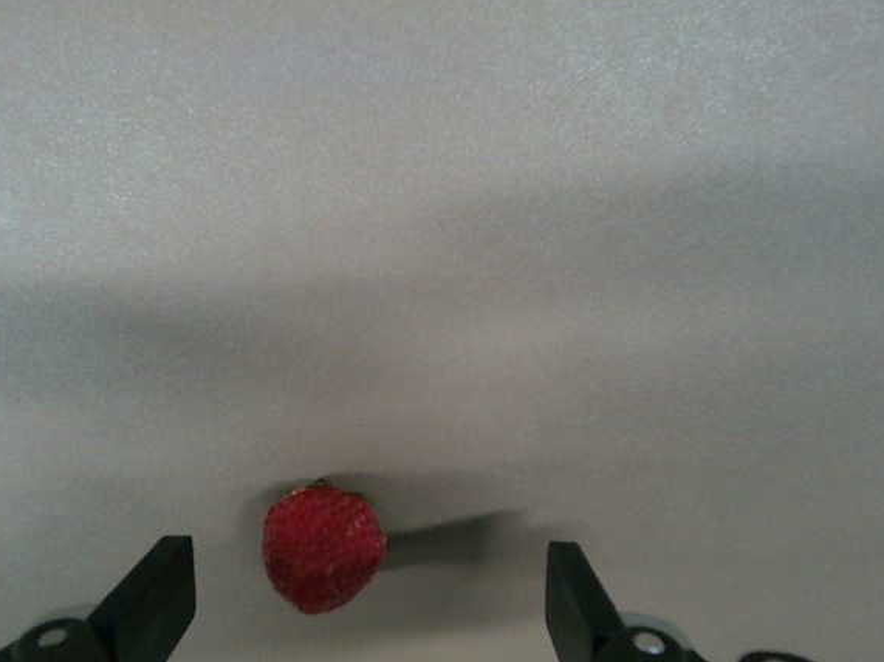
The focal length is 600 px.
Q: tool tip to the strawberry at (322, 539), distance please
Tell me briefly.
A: I'd put it at 2.4 cm.
